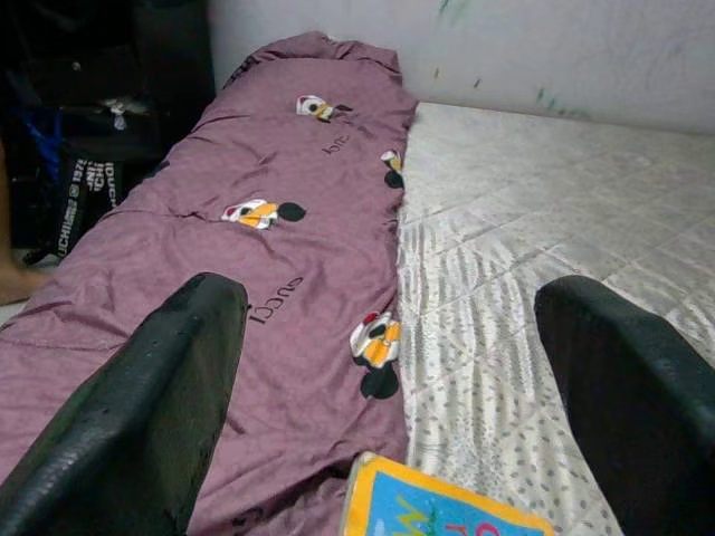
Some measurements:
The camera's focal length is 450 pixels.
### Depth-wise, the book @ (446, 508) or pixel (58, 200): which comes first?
the book @ (446, 508)

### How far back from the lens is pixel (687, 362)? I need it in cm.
6.5 cm

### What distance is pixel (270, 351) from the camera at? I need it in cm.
50.5 cm

